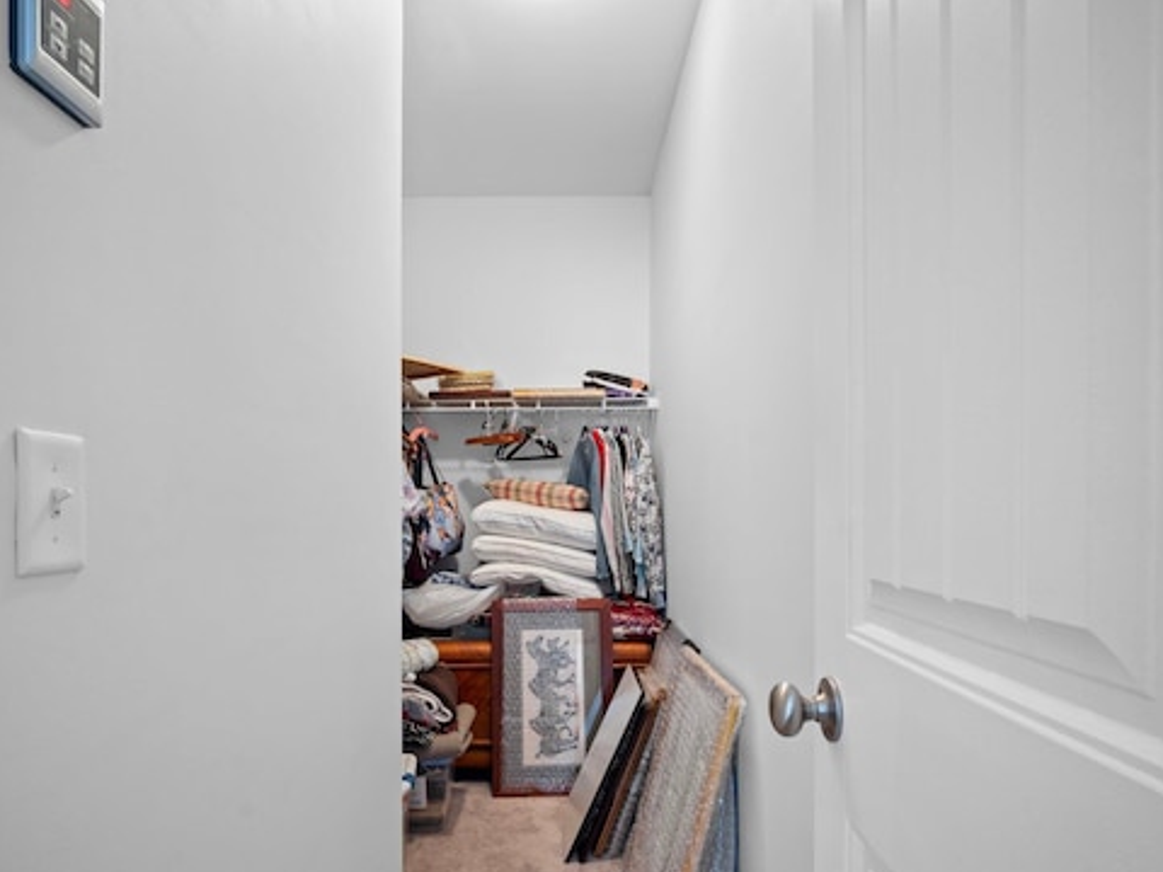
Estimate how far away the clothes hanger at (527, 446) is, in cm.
331.1
